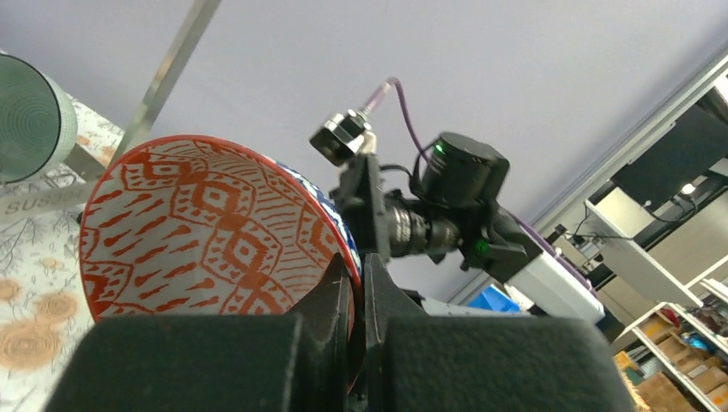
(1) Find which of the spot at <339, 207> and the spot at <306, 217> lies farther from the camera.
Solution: the spot at <339, 207>
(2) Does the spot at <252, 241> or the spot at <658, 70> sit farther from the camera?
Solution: the spot at <658, 70>
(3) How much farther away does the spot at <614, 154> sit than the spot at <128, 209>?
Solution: 53.4 centimetres
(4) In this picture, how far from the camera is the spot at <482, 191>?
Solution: 34.8 centimetres
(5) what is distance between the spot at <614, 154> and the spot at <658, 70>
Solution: 16.1 centimetres
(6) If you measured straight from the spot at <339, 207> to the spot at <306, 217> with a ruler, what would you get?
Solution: 12.2 centimetres
